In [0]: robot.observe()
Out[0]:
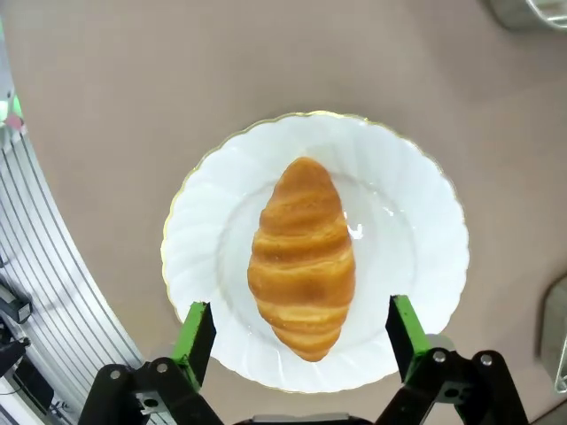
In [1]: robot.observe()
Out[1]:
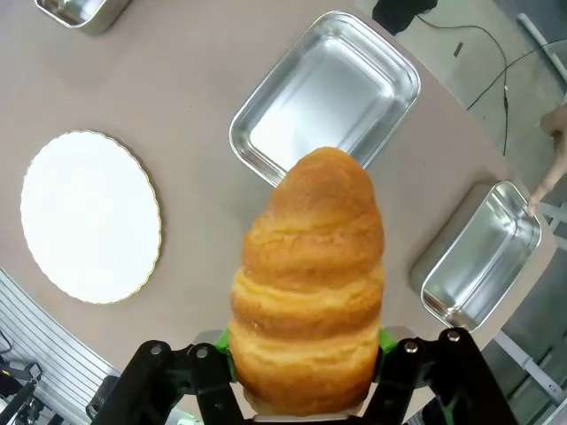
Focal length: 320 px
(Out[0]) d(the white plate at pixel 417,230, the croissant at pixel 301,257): 88 mm
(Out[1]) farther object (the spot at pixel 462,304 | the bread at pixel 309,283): The spot at pixel 462,304
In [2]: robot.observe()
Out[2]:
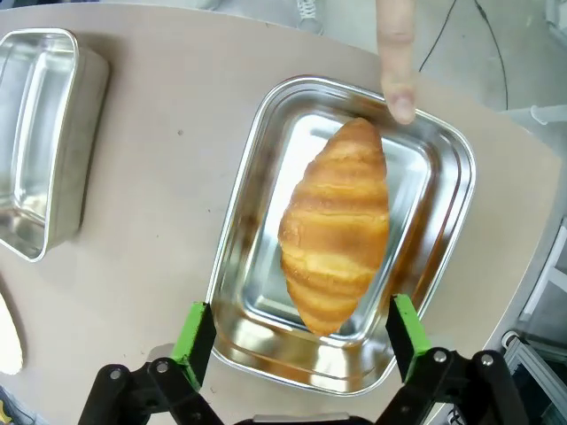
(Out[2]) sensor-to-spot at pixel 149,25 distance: 207 mm
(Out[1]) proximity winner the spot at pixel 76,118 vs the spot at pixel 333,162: The spot at pixel 333,162
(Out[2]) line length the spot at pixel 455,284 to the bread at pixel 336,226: 127 mm
